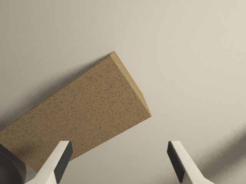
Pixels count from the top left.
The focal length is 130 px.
Prompt: At what distance from the camera does the point at column 154, row 25 appear? [centimetres] Format: JSON
Response: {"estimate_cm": 17.3}

Prompt: 29 cm: is the box at column 79, row 114 farther than that from the camera? Format: JSON
Response: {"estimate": false}

Prompt: Of the point at column 49, row 12 and the point at column 138, row 156, which sits deeper in the scene? Format: JSON
Response: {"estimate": "point at column 138, row 156"}

Prompt: What's the as-the-crow-flies distance from the box at column 79, row 114 to the point at column 30, row 117? [centimetres] Format: JSON
Response: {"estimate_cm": 5.3}

Prompt: Is it the case that the point at column 154, row 90 is closer to the camera than the point at column 30, row 117? Format: JSON
Response: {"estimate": false}

Prompt: Camera distance of the point at column 144, row 136? [centimetres] Format: JSON
Response: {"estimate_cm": 23.7}

Prompt: How far does the point at column 45, row 32 lie from the point of view of this shot? [centimetres] Format: JSON
Response: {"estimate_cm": 17.5}

Prompt: Say how far the point at column 144, row 136 is from the point at column 138, row 156. [centimetres] Format: JSON
Response: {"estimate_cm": 4.9}

